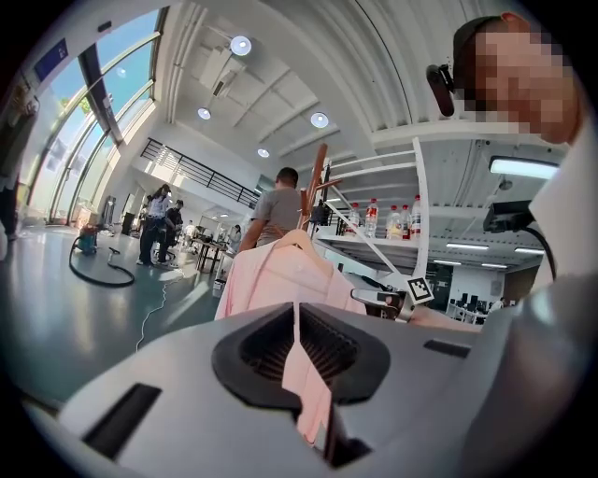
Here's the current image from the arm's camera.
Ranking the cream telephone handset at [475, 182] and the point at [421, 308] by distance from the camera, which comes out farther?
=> Not visible.
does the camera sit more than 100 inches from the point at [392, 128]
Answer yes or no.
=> No.
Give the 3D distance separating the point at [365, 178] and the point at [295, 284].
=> 32.6 inches.
